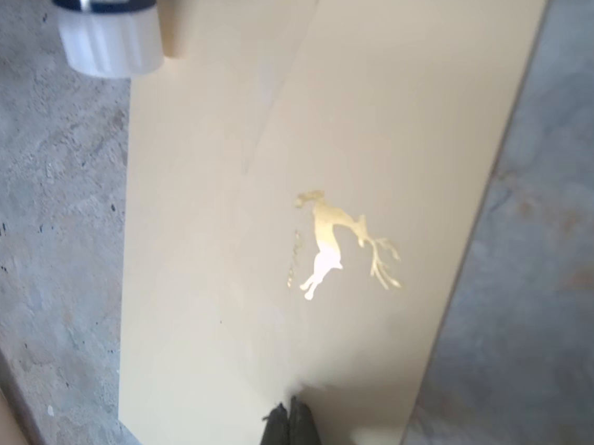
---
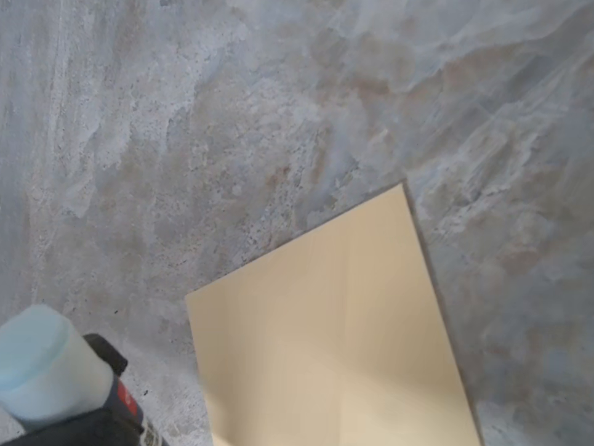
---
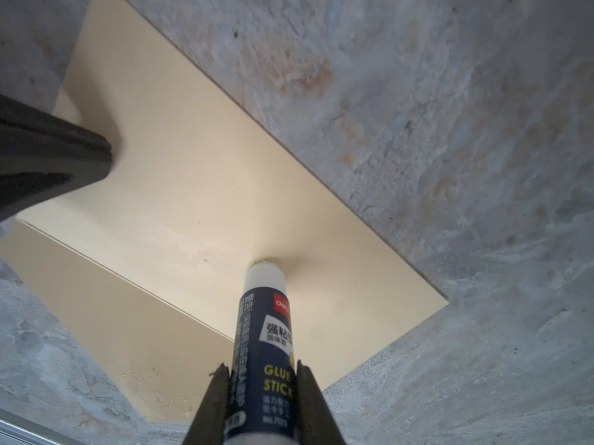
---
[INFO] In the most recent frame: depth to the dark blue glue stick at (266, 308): 10.5 cm
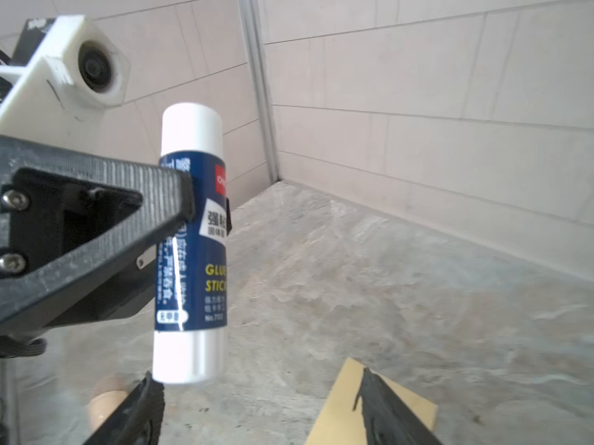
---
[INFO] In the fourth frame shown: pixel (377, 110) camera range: 58.2 cm
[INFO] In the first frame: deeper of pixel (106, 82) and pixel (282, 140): pixel (106, 82)
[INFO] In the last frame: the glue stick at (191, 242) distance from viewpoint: 8.7 cm
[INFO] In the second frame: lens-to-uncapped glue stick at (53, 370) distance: 8.7 cm
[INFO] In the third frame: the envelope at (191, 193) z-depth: 11.8 cm
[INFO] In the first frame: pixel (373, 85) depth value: 7.4 cm
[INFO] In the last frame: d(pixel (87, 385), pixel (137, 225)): 46.6 cm
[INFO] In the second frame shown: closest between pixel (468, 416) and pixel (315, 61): pixel (468, 416)
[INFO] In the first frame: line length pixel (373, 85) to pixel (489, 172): 2.8 cm
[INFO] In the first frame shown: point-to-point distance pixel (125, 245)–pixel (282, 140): 8.2 cm
